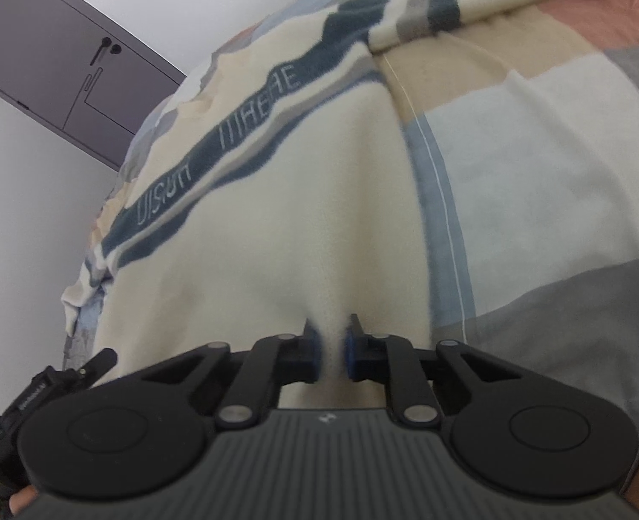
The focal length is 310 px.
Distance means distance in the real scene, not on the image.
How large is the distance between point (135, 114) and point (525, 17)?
5.514ft

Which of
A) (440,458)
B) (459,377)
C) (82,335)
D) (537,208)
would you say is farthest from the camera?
(82,335)

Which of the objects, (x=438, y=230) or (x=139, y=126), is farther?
(x=139, y=126)

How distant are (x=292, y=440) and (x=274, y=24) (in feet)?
2.277

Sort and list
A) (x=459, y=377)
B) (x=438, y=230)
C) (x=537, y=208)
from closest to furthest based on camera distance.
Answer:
(x=459, y=377) < (x=537, y=208) < (x=438, y=230)

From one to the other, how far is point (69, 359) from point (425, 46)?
923 mm

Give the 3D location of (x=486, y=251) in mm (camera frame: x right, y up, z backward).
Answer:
(94, 5, -160)

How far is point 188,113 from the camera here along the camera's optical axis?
1.655ft

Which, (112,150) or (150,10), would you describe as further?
(112,150)

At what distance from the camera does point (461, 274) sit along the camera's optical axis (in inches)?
6.52

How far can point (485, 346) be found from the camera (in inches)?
5.70

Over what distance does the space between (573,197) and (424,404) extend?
154 mm

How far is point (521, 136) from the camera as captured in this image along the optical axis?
0.164 m

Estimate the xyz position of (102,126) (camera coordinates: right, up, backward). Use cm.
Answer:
(-120.3, 72.6, -132.6)

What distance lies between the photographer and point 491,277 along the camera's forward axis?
154 millimetres

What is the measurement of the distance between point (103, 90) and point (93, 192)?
63.4cm

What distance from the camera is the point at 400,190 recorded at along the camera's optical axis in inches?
7.48

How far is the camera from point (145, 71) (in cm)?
109.1

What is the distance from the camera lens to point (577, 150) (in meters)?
0.134

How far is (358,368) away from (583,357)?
0.118 meters

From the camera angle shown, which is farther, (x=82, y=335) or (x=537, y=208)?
(x=82, y=335)

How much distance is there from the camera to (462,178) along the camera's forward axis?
18.4 cm

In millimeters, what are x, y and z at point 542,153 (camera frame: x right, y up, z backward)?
(137, 65, -151)
